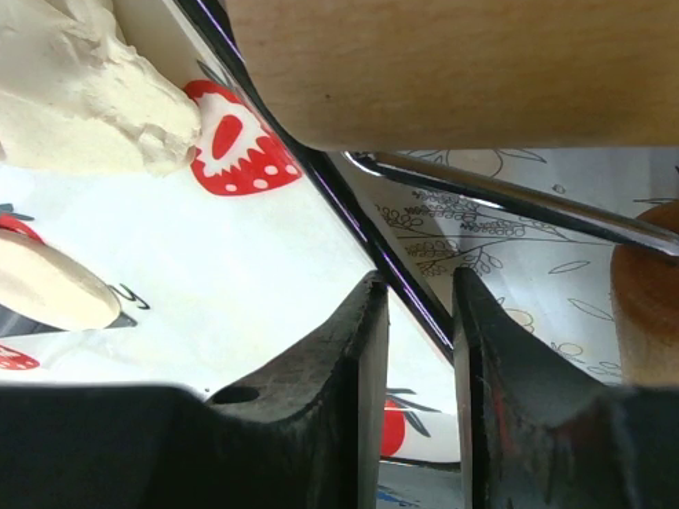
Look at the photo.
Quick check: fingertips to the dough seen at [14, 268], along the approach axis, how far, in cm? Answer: Around 3.4 cm.
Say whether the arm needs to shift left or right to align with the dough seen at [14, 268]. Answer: Left.
